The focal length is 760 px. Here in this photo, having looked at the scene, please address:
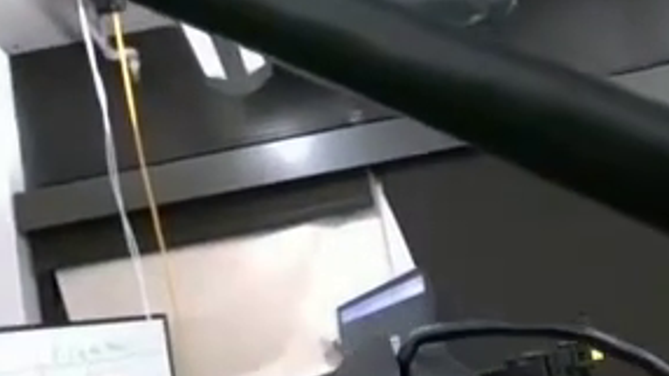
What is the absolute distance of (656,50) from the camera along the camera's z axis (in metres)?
3.634

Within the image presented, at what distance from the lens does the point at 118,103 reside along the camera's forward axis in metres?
3.610

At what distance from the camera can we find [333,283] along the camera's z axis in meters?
3.415

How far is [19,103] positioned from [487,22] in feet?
7.493

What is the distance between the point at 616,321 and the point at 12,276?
8.799 feet

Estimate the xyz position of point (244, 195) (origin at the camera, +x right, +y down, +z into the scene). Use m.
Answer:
(-0.419, 0.037, 3.512)

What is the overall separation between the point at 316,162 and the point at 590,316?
1.388m

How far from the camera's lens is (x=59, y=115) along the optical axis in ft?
11.890

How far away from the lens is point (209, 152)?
3.531 meters

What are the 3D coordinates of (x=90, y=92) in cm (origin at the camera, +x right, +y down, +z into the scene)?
(-117.5, -45.5, 364.8)

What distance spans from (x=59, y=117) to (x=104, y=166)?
0.337m

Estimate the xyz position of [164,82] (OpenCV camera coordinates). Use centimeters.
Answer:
(-80.8, -49.5, 362.3)

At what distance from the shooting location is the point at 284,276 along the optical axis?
3.427 metres

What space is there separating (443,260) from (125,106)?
165.9 cm

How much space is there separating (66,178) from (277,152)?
3.290 ft

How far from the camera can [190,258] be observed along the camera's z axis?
3.455m

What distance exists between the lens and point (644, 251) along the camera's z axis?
10.923 ft

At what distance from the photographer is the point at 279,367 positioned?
3339 millimetres
